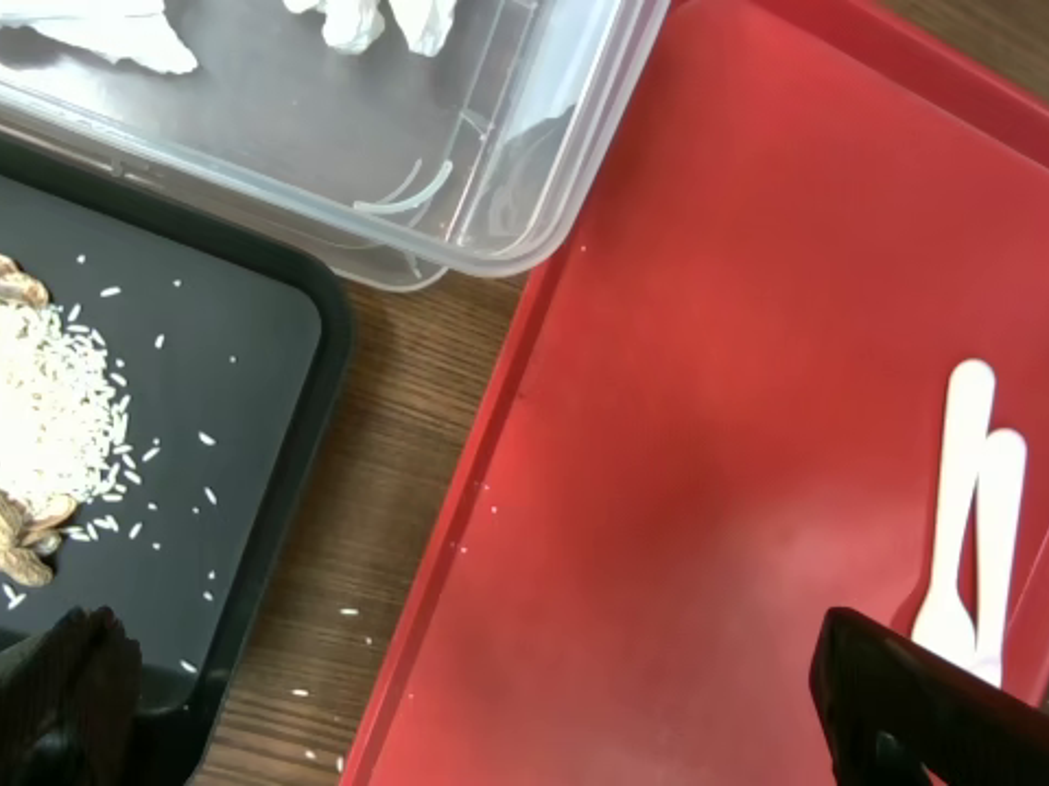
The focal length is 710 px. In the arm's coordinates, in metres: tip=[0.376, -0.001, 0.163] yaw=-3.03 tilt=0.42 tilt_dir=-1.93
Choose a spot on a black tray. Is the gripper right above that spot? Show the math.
Black tray: at (258, 306)
Going straight down, the gripper lands at: (380, 446)
Offset right in the picture ≈ -0.042 m
Offset up in the picture ≈ 0.052 m
Picture right, in the arm's axes = (cos(yaw), sin(yaw)) = (cos(-3.03), sin(-3.03)) = (-0.994, -0.111)
Picture up, in the arm's axes = (-sin(yaw), cos(yaw)) = (0.111, -0.994)
Move = offset right × picture right + offset up × picture up = -0.042 × (-0.994, -0.111) + 0.052 × (0.111, -0.994) = (0.048, -0.047) m
New position = tip + move = (0.376, -0.001) + (0.048, -0.047) = (0.424, -0.048) m
Distance to move = √(0.048² + (-0.047)²) = 0.067 m
Lined up (within 0.02 m)? 0.067 ≥ 0.02, so no
